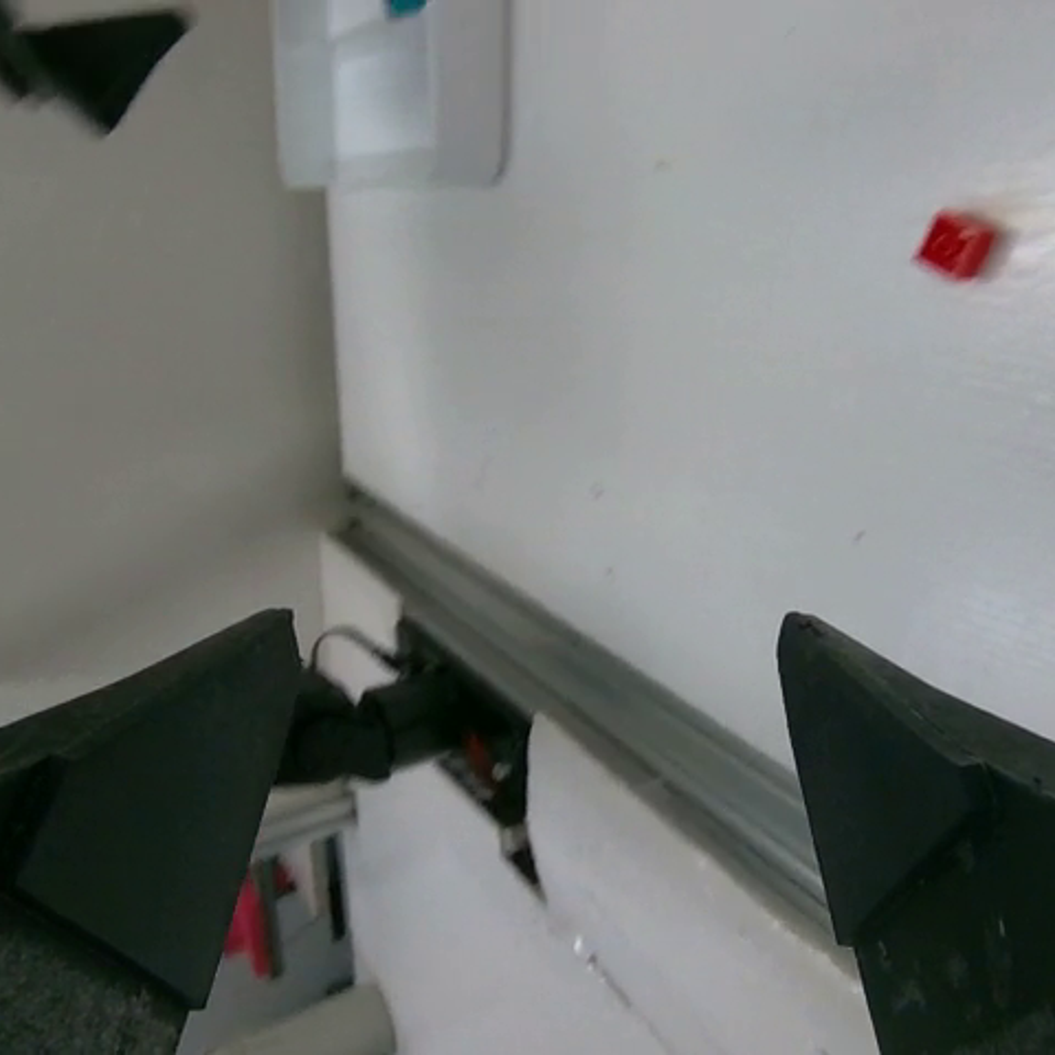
Q: Teleop here, how wide is the tiny red brick so I can set the jaws, in meters?
A: Best guess: 0.022 m.
